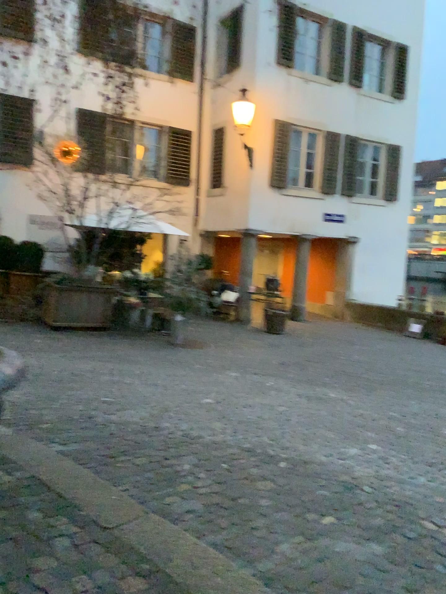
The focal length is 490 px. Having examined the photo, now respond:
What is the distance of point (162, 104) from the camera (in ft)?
10.7

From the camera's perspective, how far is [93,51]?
11.6ft

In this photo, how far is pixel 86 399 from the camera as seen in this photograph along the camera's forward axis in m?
4.66

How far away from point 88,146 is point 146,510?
256cm

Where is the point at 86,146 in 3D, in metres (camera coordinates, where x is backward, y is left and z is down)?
(-3.69, 1.02, -1.08)

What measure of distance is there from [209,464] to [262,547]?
0.97m

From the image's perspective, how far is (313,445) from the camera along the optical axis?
395cm

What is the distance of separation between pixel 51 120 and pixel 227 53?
1.44 metres

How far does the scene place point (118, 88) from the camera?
138 inches

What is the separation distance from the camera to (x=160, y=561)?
7.19 ft

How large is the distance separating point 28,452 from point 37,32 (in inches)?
113

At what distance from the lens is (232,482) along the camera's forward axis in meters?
3.27

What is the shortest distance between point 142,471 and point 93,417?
1.03 m

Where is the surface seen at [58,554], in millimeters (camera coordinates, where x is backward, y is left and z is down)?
(-2162, 720, 1161)

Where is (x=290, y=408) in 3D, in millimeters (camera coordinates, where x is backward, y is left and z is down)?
(-4883, -677, 1170)

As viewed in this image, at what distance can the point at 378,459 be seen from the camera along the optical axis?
373 centimetres

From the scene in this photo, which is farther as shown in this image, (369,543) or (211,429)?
(211,429)

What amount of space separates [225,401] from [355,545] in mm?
2439

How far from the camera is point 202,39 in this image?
2916mm
